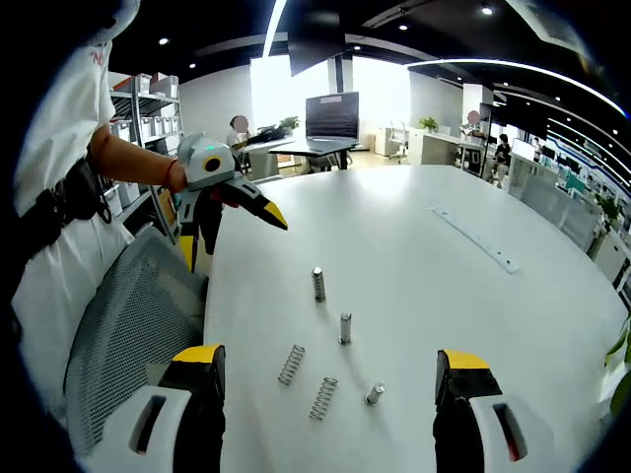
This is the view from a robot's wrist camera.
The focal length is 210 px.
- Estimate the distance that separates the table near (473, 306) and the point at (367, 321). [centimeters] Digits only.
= 18.3
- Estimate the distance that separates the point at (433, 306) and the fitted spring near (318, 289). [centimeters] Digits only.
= 17.7
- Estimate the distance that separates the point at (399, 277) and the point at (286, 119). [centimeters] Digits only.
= 317.5
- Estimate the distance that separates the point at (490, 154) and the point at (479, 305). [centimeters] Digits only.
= 434.8
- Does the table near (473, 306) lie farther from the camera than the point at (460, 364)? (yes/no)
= yes
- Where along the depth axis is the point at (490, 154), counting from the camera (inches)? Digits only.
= 108.6
